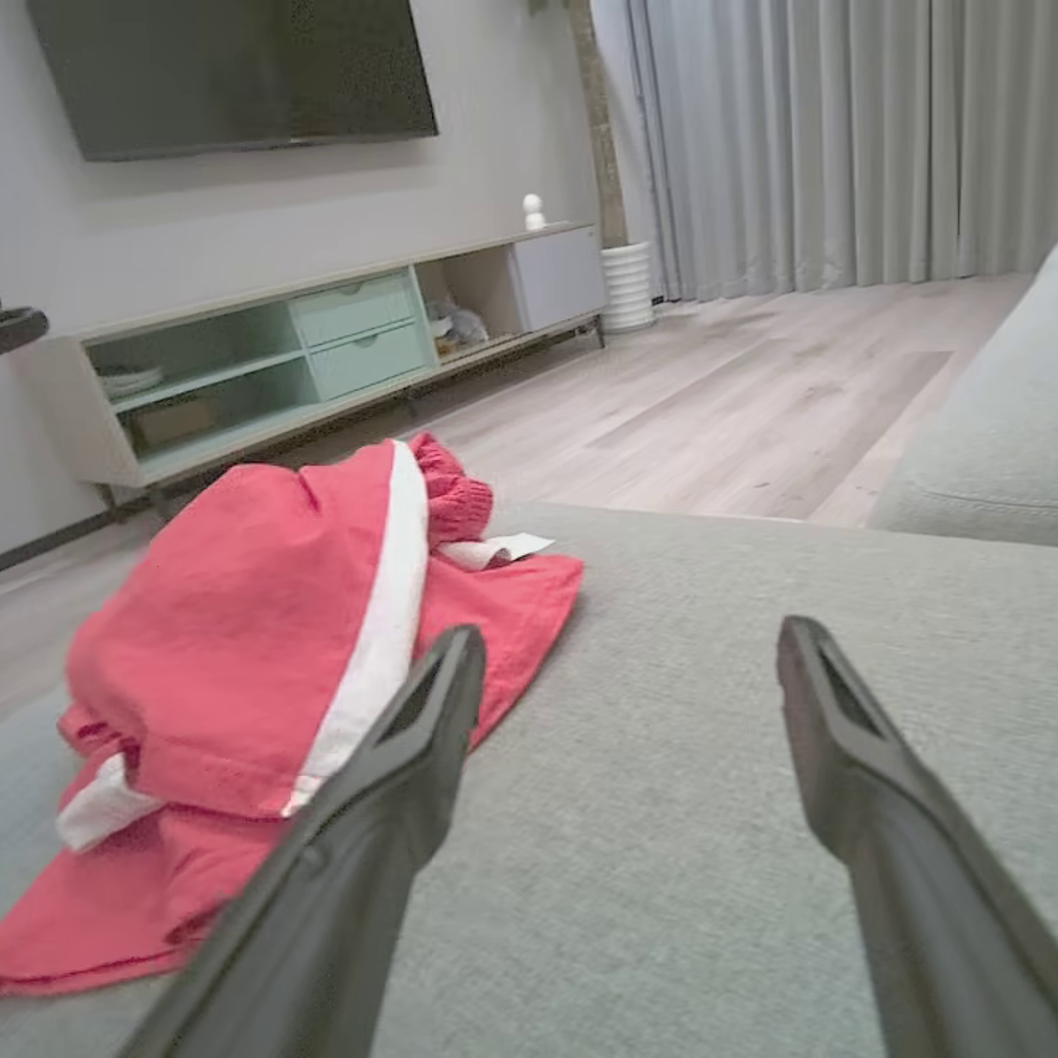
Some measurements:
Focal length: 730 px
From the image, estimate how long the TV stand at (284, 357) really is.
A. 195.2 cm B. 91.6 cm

A.

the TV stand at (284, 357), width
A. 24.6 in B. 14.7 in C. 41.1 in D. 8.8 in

B.

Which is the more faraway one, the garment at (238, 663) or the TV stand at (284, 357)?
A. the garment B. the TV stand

B.

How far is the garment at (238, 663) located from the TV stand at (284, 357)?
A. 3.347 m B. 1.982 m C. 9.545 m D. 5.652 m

B.

